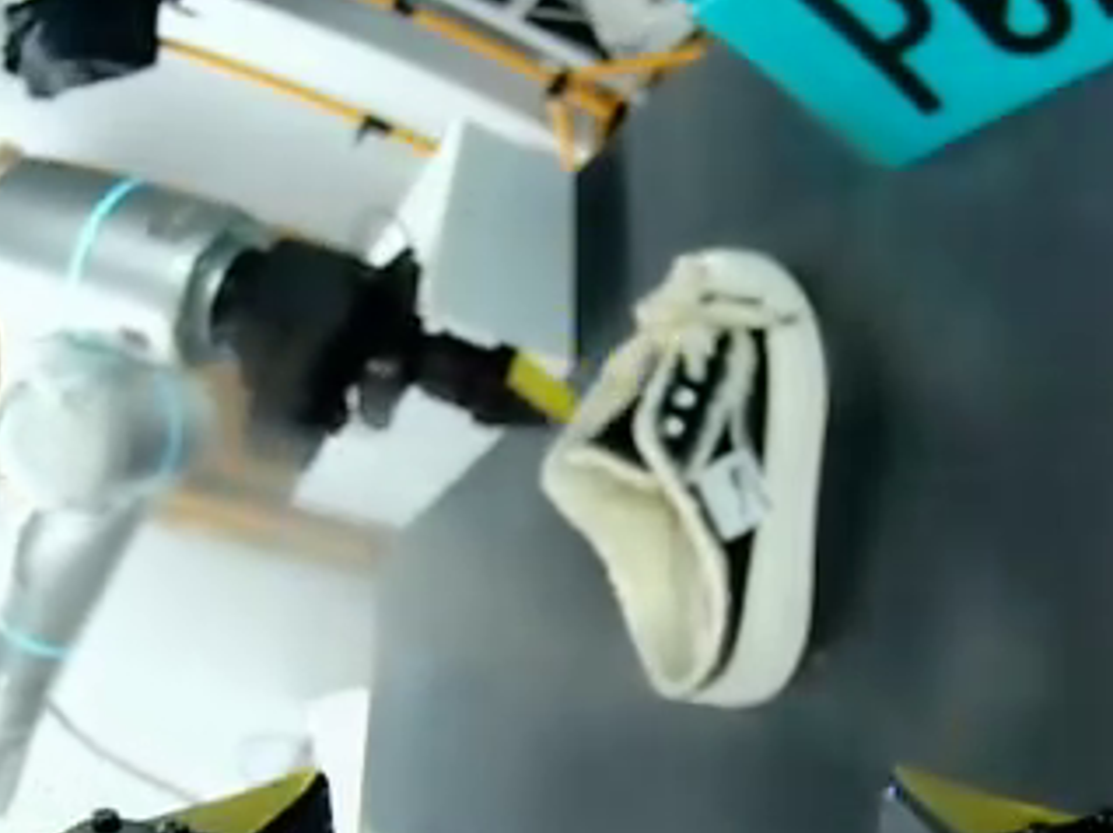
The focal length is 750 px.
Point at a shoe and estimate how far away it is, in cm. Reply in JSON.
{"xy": [705, 477], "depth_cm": 33.5}
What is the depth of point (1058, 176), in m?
0.28
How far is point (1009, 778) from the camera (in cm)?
24.2
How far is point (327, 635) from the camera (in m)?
1.62
